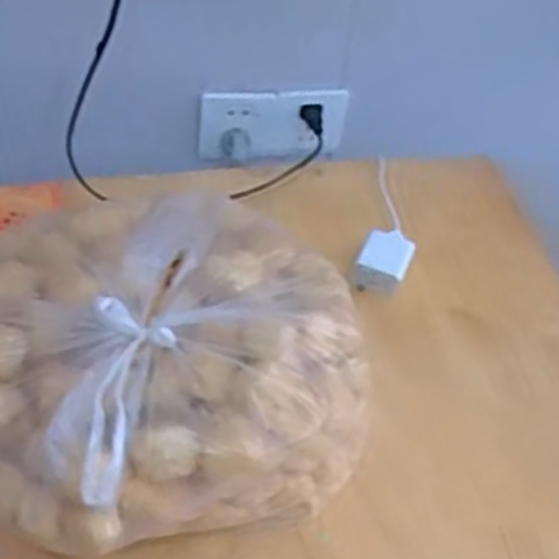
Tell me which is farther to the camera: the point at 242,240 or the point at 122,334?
the point at 242,240

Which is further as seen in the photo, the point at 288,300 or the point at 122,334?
the point at 288,300

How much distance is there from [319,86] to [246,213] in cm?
45.6

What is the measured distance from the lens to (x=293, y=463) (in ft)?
1.904

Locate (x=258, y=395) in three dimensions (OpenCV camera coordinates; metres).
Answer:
(-0.013, 0.072, 0.530)

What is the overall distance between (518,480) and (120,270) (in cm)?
37.3

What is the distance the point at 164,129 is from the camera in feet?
3.430

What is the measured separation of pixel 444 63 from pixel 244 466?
2.493 ft

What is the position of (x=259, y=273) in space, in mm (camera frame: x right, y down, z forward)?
(-14, -4, 604)

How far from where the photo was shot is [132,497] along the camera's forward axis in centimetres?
51.8

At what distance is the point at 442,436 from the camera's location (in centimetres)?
72.9

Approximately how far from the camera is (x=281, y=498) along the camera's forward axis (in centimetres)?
60.0

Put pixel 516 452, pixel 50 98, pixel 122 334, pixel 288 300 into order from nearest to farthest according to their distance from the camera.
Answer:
pixel 122 334, pixel 288 300, pixel 516 452, pixel 50 98

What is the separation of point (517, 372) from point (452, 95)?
0.504 meters

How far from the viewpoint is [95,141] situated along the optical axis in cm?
104.2

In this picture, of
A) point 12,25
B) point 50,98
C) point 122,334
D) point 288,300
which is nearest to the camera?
point 122,334

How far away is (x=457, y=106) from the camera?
3.905 ft

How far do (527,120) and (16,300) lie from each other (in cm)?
89.9

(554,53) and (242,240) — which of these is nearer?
(242,240)

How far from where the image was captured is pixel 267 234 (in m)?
0.636

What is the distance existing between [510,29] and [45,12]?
0.587m

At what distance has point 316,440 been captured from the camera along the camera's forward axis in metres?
0.574

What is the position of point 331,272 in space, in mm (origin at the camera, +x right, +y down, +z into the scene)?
(38, -5, 627)
